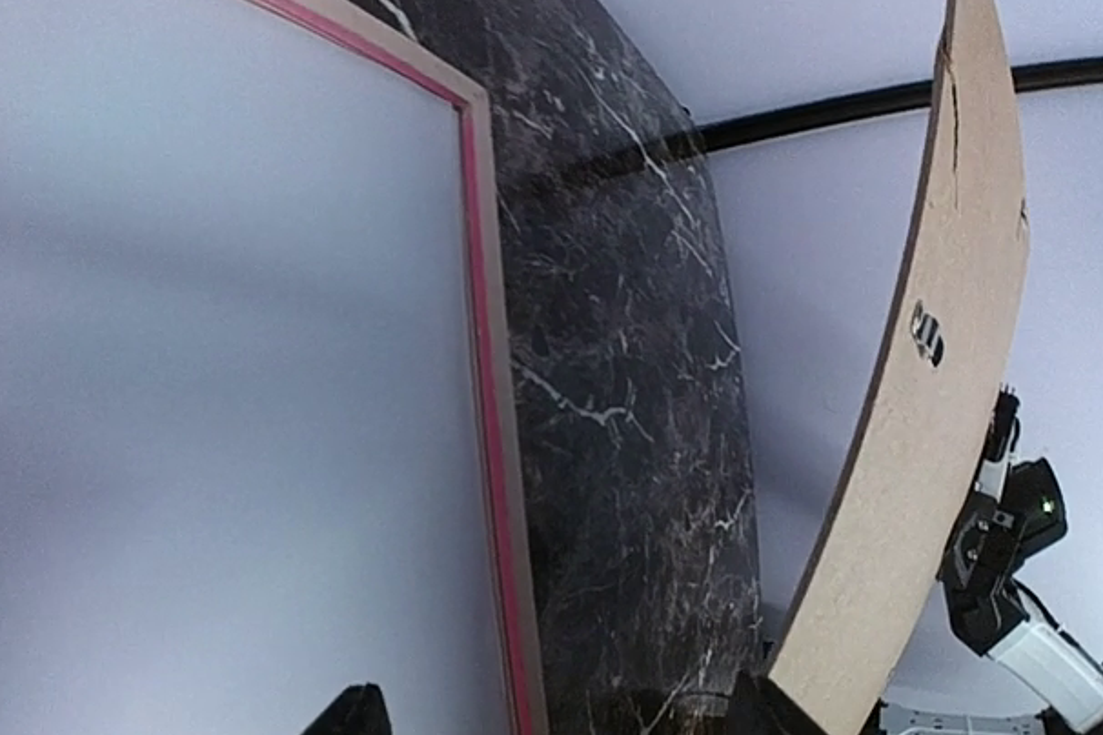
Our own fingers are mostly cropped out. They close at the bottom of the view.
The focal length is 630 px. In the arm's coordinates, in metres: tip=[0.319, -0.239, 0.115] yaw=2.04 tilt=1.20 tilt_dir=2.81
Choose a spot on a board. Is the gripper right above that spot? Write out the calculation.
Board: at (925, 419)
Where the gripper would land: (215, 646)
Offset right in the picture: about 0.088 m
Offset up in the picture: about 0.058 m
Picture right, in the arm's axes = (cos(yaw), sin(yaw)) = (cos(2.04), sin(2.04)) = (-0.452, 0.892)
Picture up, in the arm's axes = (-sin(yaw), cos(yaw)) = (-0.892, -0.452)
Move = offset right * picture right + offset up * picture up = 0.088 * (-0.452, 0.892) + 0.058 * (-0.892, -0.452) = (-0.092, 0.052) m
Goal = tip + move = (0.319, -0.239) + (-0.092, 0.052) = (0.227, -0.187) m
Length of the move = sqrt((-0.092)^2 + 0.052^2) = 0.106 m
Lined up (within 0.02 m)? 0.106 >= 0.02, so no
